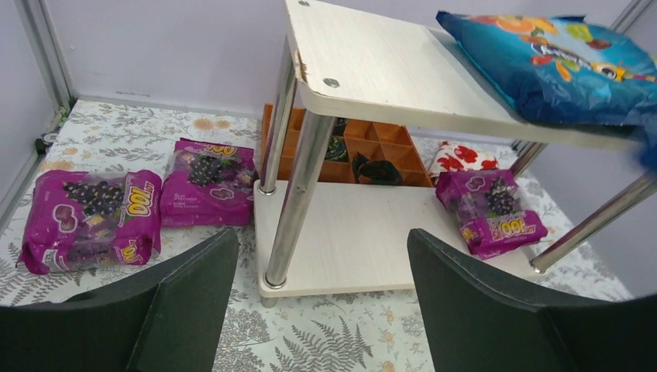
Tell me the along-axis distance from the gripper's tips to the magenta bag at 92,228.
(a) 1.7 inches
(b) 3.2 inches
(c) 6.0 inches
c

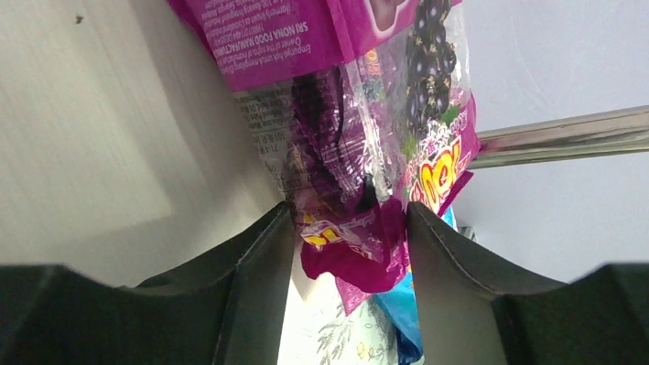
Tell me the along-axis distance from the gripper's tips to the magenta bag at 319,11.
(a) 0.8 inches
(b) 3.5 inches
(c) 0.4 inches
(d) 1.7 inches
a

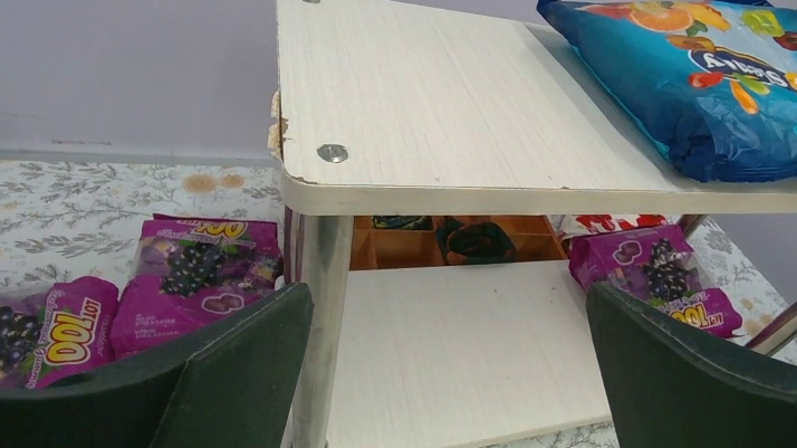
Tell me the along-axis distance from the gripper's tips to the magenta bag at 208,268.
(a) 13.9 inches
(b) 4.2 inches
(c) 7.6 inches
c

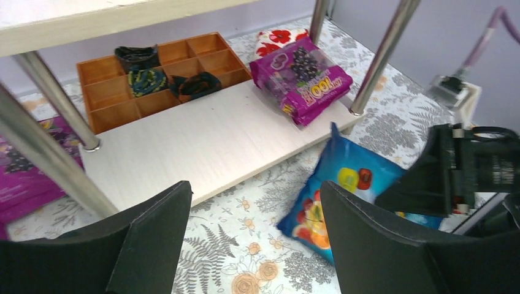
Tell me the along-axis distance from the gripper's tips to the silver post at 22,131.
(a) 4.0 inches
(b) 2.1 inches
b

